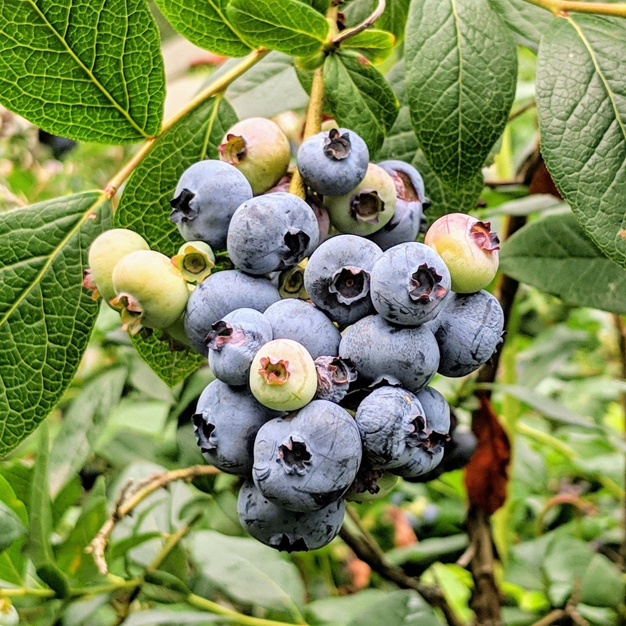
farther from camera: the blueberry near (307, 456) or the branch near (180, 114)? branch
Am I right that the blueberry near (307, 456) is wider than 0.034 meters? No.
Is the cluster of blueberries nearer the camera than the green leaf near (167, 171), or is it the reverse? cluster of blueberries
